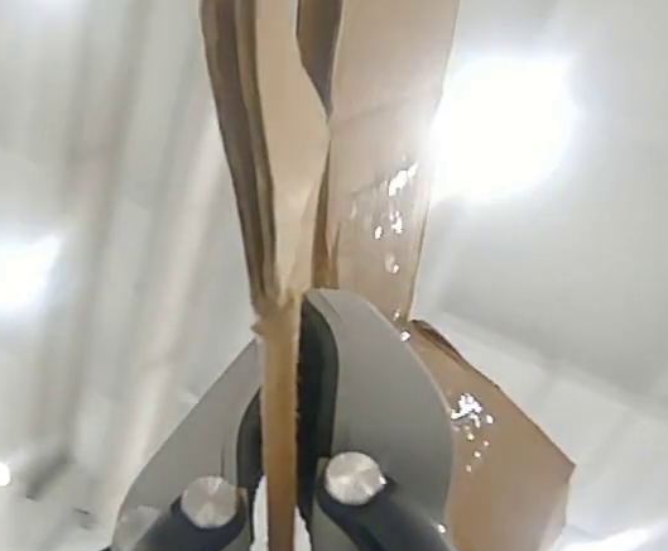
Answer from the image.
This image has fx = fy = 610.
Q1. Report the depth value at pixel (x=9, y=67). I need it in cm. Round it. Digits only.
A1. 376

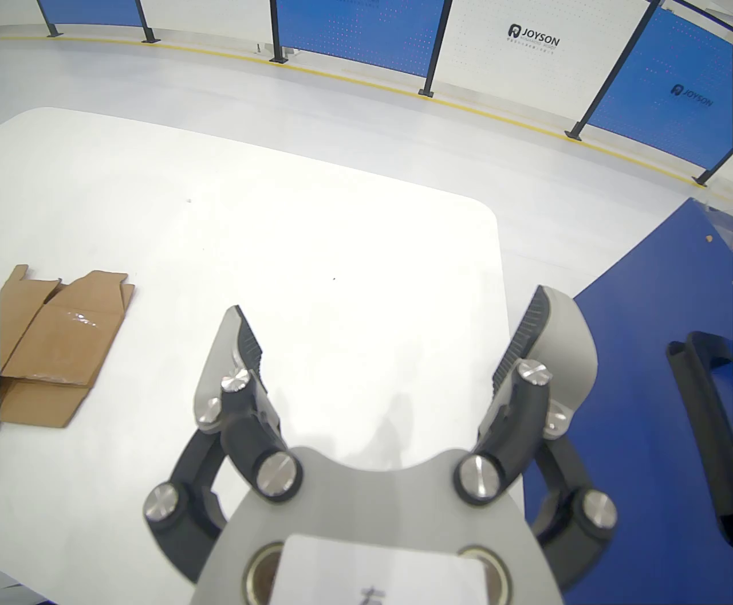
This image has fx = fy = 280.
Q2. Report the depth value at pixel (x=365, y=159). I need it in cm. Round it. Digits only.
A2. 186

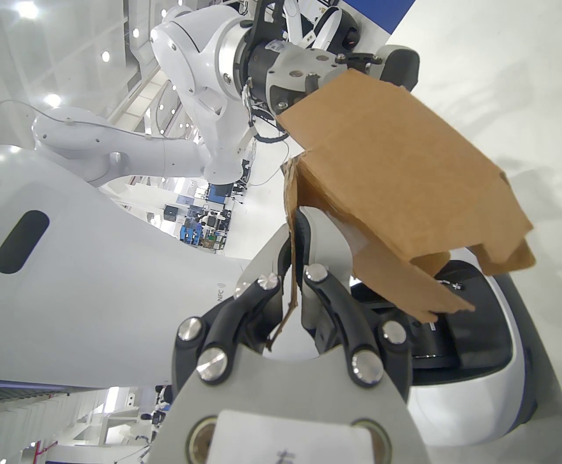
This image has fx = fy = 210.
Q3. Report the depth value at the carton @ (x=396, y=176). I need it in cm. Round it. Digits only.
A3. 11

